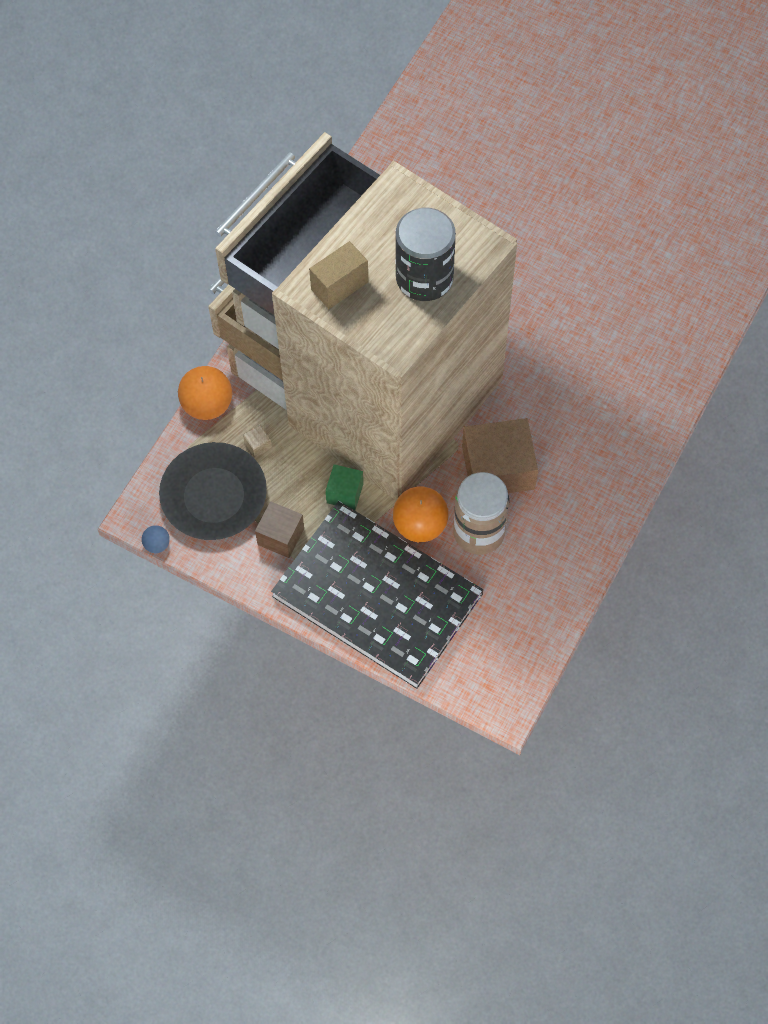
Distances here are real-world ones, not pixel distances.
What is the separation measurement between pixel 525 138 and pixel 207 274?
89.5 cm

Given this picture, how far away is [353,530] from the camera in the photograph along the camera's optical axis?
2.537m

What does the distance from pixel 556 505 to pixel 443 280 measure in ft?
1.542

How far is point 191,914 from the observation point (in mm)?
3004

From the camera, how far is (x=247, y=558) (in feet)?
8.353

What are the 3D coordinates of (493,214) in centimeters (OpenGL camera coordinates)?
(17.0, 46.3, -277.6)

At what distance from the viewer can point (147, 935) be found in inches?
117.75

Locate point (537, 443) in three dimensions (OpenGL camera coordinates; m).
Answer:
(0.225, 0.100, -2.616)

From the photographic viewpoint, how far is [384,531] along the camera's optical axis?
2536 mm

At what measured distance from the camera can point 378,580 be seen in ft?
8.222

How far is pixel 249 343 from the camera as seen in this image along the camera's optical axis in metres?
2.518

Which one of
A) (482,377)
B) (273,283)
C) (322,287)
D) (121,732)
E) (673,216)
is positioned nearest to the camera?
(322,287)

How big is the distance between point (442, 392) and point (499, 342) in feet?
0.481

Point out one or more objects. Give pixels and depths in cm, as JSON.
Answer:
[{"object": "box", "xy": [339, 275], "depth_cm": 223.2}, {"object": "can", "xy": [425, 254], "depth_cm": 217.8}]

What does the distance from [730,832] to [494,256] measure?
1.238 metres

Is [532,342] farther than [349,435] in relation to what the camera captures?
Yes

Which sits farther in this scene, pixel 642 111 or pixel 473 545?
pixel 642 111

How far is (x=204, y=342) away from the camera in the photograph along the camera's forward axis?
3.449 metres
